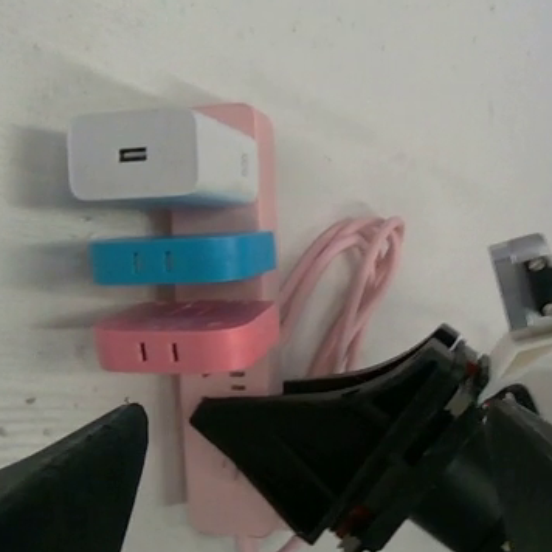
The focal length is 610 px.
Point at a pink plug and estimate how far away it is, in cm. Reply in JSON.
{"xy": [185, 338], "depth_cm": 22.2}
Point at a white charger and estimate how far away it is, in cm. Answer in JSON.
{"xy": [154, 155], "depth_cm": 21.4}
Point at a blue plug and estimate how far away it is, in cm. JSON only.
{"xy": [177, 258], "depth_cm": 21.4}
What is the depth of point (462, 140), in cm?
48.7
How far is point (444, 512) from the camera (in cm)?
25.1
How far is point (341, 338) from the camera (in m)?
0.394
